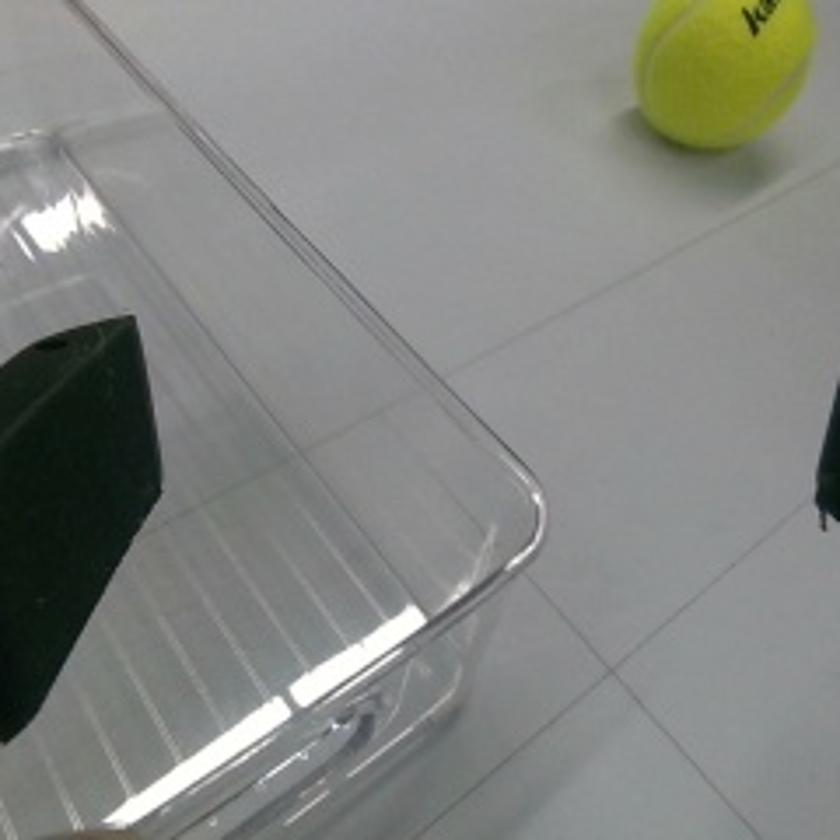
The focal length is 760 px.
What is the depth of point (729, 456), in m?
0.22
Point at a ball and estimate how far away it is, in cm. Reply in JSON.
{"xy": [722, 64], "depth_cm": 26.9}
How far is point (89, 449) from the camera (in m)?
0.08
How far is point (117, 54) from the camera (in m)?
0.18
